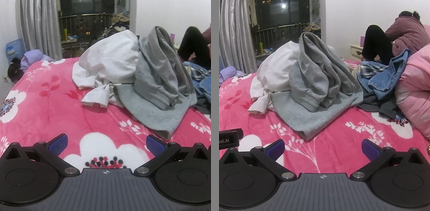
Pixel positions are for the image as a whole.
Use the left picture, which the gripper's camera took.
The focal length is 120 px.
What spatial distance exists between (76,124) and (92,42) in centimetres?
225.7

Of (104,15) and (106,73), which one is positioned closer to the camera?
(106,73)

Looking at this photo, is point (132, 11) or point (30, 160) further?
point (132, 11)

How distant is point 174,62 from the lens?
34.1cm

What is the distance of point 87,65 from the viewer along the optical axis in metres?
0.534

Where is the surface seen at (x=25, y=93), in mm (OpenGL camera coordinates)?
(-384, 60, -492)

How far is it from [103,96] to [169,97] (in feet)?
0.693

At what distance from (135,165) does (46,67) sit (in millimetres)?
755

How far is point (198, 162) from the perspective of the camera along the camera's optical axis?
5.4 cm

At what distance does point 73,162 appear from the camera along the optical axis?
0.832 feet

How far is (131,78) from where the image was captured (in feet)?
1.421

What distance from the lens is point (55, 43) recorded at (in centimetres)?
141.3

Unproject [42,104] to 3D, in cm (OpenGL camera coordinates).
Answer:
(-23.8, 0.3, -41.8)

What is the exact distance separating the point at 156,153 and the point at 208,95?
0.496 metres

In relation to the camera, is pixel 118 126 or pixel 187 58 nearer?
pixel 118 126

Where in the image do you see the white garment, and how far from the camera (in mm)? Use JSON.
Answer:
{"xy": [109, 65], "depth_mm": 434}

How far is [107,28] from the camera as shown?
193.6cm

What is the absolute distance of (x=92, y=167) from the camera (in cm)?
24.5
